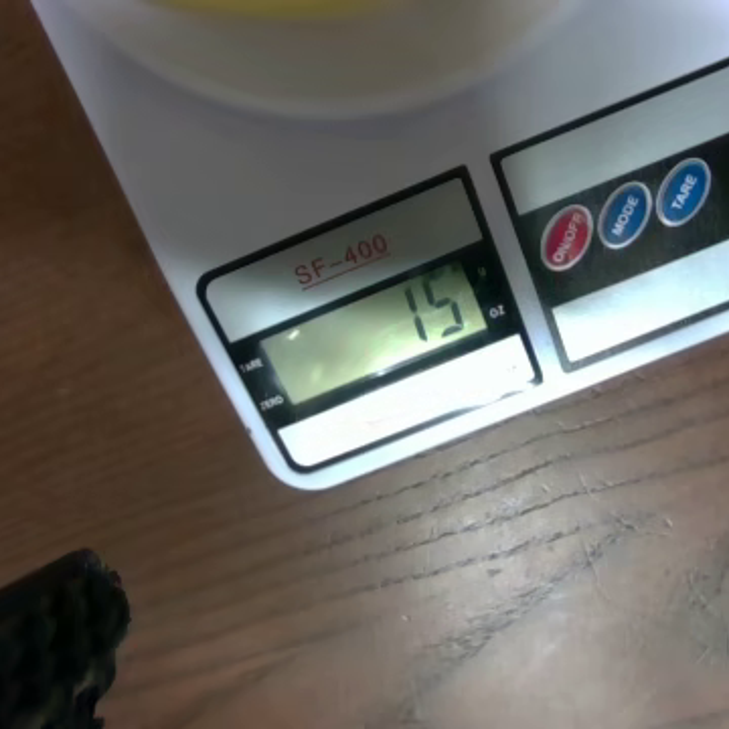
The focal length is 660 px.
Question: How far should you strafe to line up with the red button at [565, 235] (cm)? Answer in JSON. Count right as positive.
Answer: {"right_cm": 3.1}

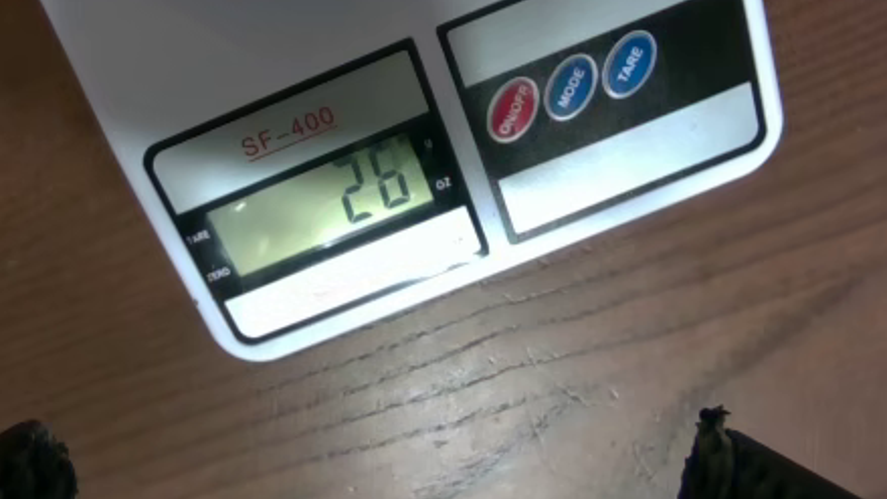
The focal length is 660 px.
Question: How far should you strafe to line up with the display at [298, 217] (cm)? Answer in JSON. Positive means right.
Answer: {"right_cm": -1.9}

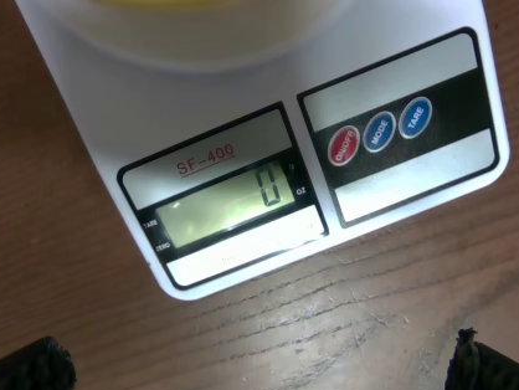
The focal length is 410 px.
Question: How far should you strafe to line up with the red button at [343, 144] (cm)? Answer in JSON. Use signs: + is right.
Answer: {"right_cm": 3.1}

